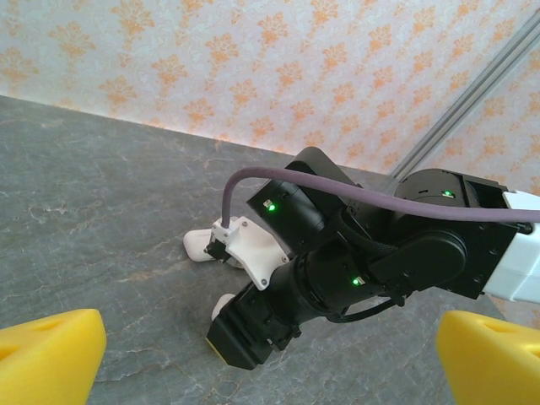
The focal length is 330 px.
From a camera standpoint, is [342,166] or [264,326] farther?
[342,166]

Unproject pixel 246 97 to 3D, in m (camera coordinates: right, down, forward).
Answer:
(-0.037, -0.205, 0.644)

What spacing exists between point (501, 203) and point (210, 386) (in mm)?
302

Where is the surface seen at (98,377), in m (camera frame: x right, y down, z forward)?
(-0.150, 0.156, 0.294)

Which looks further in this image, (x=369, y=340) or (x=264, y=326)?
(x=369, y=340)

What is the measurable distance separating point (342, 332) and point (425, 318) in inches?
7.77

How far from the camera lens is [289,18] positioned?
0.563 m

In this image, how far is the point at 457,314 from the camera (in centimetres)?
8.4

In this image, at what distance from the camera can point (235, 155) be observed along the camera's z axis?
0.651m

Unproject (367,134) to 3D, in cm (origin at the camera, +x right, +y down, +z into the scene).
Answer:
(25.5, -17.3, 83.2)

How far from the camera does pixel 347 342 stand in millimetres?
450

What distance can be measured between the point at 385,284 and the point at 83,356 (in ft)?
0.636

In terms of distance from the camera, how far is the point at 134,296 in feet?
1.185

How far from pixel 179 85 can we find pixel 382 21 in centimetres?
39.8

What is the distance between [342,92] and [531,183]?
0.455 m

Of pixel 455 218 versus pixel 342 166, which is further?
pixel 342 166

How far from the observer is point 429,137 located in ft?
2.929

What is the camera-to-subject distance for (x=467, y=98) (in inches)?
32.32

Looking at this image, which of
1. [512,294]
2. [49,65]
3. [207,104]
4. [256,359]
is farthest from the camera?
[207,104]

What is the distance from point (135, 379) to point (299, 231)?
213 millimetres

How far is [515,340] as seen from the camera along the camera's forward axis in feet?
0.226

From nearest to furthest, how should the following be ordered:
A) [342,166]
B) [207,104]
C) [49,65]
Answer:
[49,65], [207,104], [342,166]

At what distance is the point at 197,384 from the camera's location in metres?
0.327
